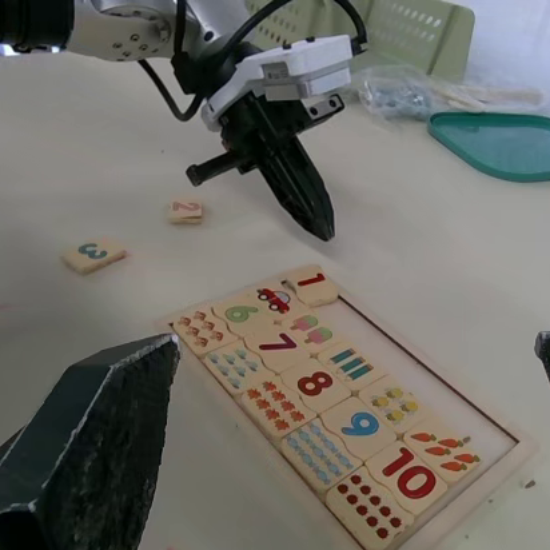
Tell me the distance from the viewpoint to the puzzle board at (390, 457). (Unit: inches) 10.5 in
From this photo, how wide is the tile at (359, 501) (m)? 0.035 m
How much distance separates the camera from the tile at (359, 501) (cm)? 24.6 cm
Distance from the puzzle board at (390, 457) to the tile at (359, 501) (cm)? 3.2 cm
